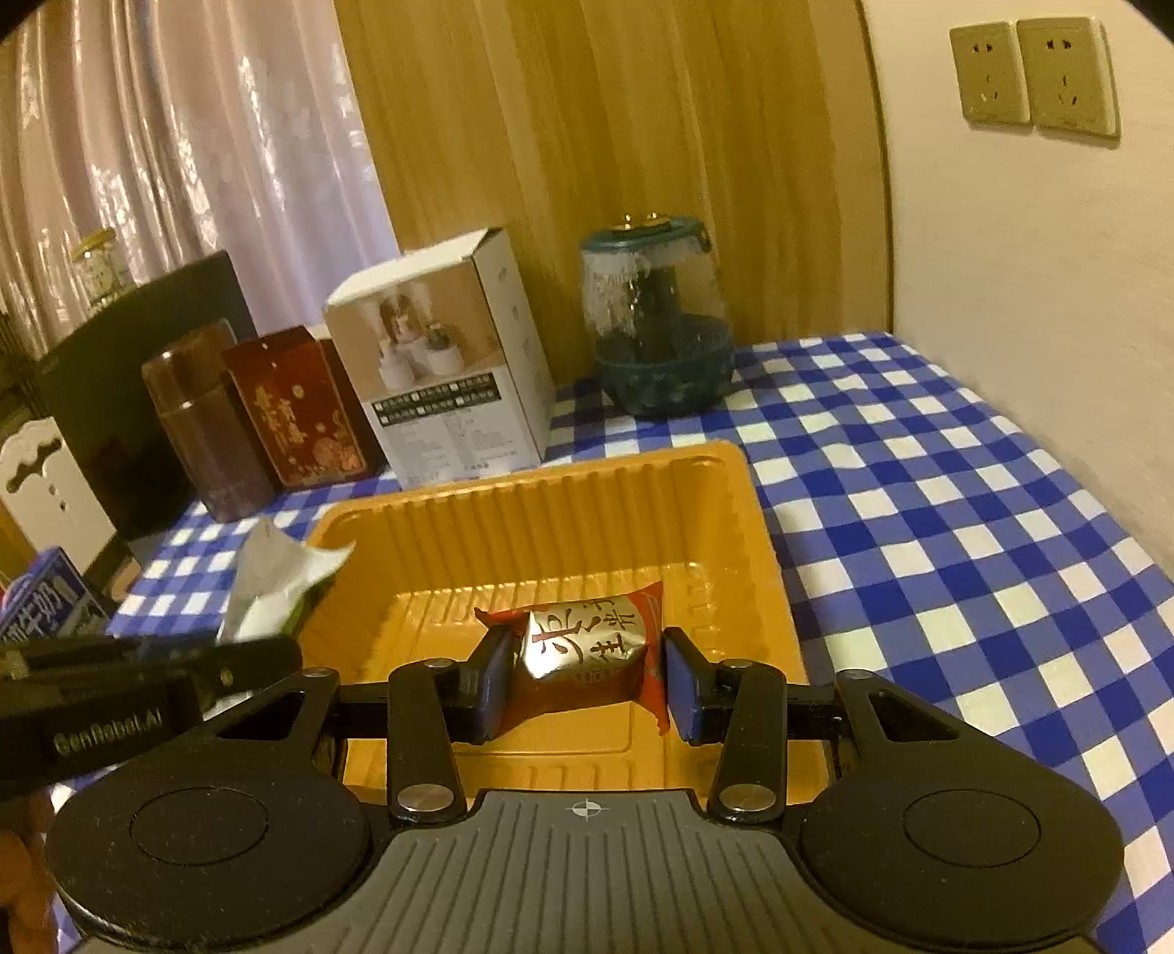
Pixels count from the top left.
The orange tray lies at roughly thirty-two centimetres from the camera.
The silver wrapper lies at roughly thirteen centimetres from the camera.
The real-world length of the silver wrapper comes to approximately three centimetres.
